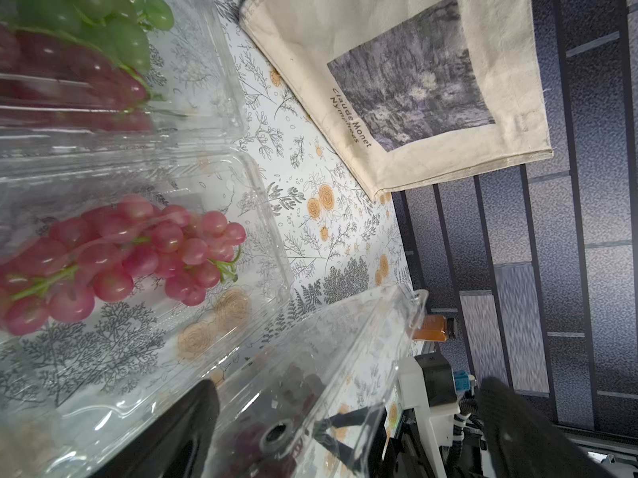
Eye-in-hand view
How far off is the spot at pixel <241, 263> from whoever took this picture?
[1] 6.2 cm [2] 13.1 cm [3] 59.0 cm [4] 27.8 cm
4
How much farther from the viewer is the spot at pixel <200, 53> than the spot at pixel <206, 264>?
[1] 2.9 cm [2] 4.1 cm [3] 8.4 cm [4] 5.9 cm
4
Depth estimate for the spot at pixel <83, 46>, please.
[1] 15.0 cm [2] 65.9 cm [3] 138.3 cm [4] 31.4 cm
1
What distance is the spot at pixel <98, 266> from the camera at?
[1] 16.4 cm [2] 7.3 cm [3] 4.9 cm [4] 11.0 cm
1
How far off is the spot at pixel <155, 391> from whoever took this picture?
[1] 20.7 cm [2] 7.4 cm [3] 4.4 cm [4] 12.3 cm
1
What's the depth of the spot at pixel <101, 215> in this frame?
[1] 17.1 cm [2] 6.5 cm [3] 10.5 cm [4] 27.8 cm
1
